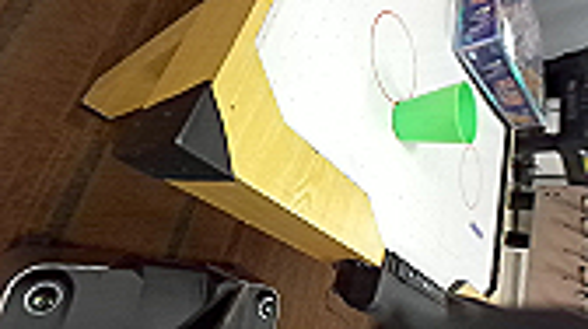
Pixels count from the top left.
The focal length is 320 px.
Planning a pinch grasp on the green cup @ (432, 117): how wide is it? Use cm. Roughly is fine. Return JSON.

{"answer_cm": 6}

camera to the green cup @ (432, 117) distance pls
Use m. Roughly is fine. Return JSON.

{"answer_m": 0.38}

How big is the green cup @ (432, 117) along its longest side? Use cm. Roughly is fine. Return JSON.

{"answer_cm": 11}

